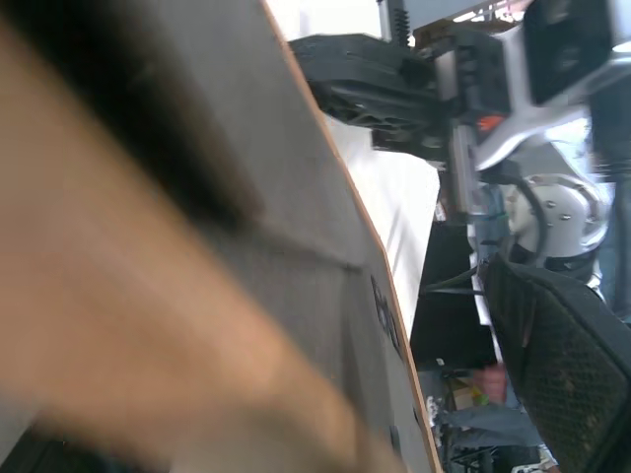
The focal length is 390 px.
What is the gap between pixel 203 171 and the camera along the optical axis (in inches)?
2.45

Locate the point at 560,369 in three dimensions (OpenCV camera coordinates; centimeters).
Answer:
(4.3, 2.3, 6.8)

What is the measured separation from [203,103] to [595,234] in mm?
269

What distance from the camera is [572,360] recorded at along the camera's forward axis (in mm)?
65

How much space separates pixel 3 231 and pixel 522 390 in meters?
0.091

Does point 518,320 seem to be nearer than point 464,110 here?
Yes

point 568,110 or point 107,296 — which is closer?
point 107,296

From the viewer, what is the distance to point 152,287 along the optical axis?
0.157 ft

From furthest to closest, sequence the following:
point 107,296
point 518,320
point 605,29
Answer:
point 605,29
point 518,320
point 107,296

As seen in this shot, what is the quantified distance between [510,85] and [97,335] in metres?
0.164

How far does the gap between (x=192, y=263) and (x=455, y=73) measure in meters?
0.138

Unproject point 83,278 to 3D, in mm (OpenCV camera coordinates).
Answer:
(-27, 5, 45)

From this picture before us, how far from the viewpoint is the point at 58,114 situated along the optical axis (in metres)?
0.046

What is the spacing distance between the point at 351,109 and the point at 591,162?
0.289ft

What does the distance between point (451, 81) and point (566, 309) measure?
11.2cm

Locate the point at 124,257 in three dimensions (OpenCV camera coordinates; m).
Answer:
(-0.023, 0.002, 0.046)

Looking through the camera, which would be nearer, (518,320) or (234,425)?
(234,425)

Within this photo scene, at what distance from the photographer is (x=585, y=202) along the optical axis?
24.4 centimetres

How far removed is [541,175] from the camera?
244 mm

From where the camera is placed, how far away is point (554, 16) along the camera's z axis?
0.433 ft

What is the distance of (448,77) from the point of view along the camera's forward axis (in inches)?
5.98

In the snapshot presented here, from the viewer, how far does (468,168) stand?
0.499 ft

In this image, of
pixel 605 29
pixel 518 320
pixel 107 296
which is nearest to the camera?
pixel 107 296
